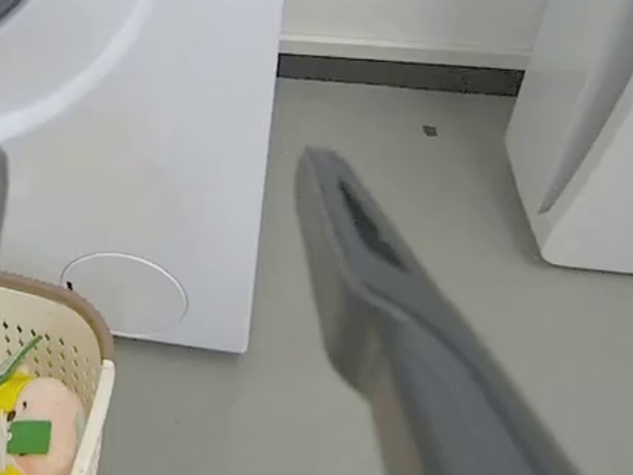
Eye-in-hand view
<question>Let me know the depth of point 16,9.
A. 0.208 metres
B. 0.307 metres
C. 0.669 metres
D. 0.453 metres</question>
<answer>D. 0.453 metres</answer>
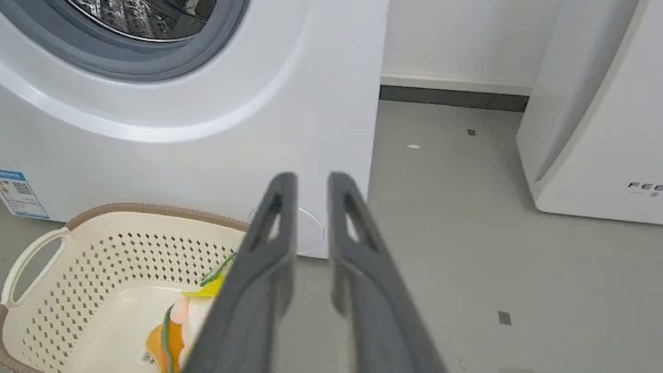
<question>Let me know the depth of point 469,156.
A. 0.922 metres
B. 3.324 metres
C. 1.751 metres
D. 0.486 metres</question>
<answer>A. 0.922 metres</answer>
